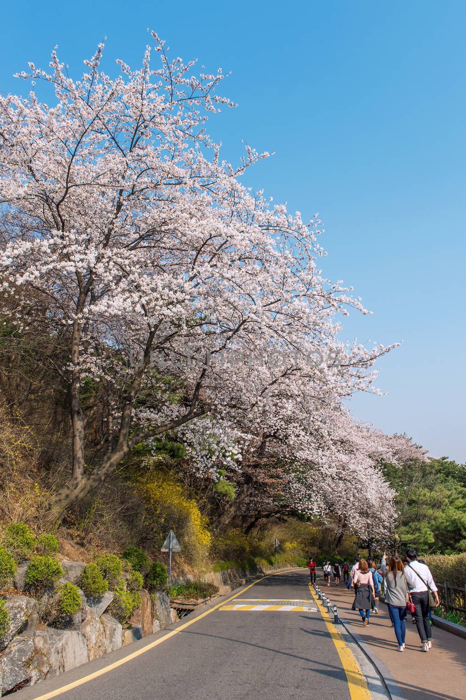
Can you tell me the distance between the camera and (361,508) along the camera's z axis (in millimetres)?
26586

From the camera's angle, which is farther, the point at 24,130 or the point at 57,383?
the point at 57,383

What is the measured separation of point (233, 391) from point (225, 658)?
23.1 feet

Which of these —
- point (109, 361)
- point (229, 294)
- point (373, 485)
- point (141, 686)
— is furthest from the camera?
point (373, 485)

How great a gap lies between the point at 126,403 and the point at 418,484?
959 inches

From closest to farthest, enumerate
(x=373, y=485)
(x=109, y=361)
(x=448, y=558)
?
(x=109, y=361)
(x=448, y=558)
(x=373, y=485)

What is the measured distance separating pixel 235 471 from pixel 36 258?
14774 mm

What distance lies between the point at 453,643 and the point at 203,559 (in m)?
13.2

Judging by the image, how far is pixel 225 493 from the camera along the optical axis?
77.5ft

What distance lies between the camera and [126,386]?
14499 millimetres

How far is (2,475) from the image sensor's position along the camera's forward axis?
952 cm

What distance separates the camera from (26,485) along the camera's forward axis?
10.0m

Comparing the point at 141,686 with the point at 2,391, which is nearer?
the point at 141,686

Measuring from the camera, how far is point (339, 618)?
1334 centimetres

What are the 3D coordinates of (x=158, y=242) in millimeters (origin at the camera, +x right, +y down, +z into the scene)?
(-1596, -2290, 11500)

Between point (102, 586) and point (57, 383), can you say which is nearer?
point (102, 586)

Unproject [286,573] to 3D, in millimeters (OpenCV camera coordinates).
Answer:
(4537, 19009, 45575)

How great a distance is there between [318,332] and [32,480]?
662 centimetres

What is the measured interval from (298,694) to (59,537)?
19.3ft

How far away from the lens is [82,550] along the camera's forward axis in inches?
413

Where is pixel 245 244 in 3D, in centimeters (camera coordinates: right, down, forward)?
(25, -200, 1028)

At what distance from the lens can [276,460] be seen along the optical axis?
957 inches

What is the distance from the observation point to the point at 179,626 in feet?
38.0
